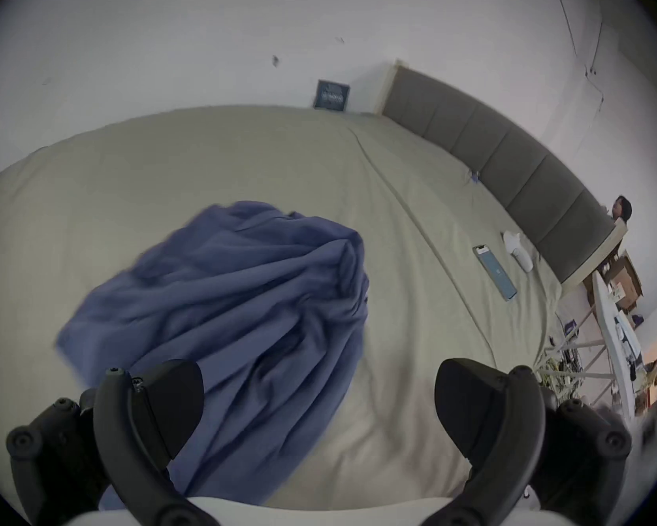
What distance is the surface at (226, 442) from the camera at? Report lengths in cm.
14.7 cm

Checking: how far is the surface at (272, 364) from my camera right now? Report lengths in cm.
21.1 cm

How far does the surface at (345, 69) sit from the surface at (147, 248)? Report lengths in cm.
108.7 cm

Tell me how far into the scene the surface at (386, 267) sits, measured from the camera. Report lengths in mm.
356 mm

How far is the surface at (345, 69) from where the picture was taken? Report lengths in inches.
31.0 in

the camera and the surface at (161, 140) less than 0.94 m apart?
Yes

